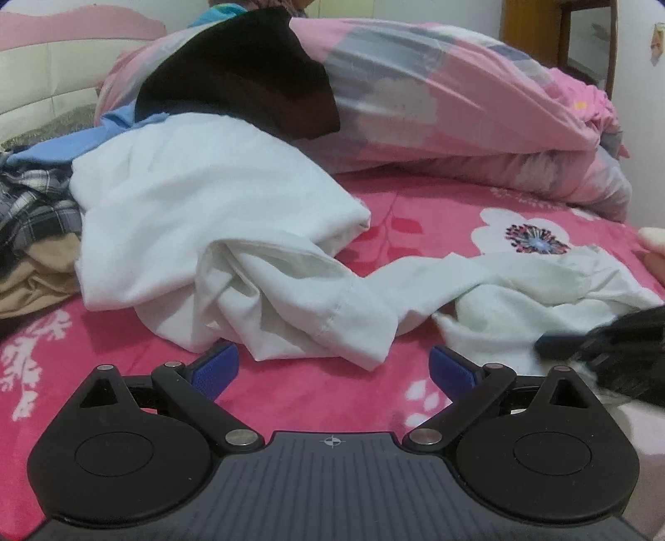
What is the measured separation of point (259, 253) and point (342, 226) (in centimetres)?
11.3

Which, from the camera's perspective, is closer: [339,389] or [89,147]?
[339,389]

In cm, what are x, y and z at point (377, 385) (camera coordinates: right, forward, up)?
(2.9, 19.6, -7.3)

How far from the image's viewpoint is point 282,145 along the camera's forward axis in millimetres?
338

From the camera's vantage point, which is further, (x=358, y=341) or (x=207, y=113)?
(x=207, y=113)

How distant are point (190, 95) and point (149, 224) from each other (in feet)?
0.833

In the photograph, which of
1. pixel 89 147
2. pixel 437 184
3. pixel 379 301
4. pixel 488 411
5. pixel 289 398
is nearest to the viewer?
pixel 488 411

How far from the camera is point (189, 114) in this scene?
33.5 cm

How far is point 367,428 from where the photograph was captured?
169mm

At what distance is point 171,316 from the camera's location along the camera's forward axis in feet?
0.679

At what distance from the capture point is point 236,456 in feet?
0.188

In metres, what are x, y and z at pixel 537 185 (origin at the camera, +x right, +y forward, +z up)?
(0.473, 0.591, 0.207)

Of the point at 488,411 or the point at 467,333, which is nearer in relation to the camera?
the point at 488,411

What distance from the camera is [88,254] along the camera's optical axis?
16.8cm

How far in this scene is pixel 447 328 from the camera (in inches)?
8.48

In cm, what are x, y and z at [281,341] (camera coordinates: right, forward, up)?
(-3.5, 20.1, -4.4)

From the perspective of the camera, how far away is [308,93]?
37.9 cm

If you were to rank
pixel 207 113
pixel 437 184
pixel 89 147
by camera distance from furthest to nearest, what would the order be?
pixel 437 184, pixel 207 113, pixel 89 147

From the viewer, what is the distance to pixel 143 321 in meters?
0.212

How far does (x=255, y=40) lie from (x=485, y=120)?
0.378m

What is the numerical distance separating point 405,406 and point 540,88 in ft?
1.915

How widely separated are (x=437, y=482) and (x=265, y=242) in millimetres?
171

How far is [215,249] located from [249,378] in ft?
0.283
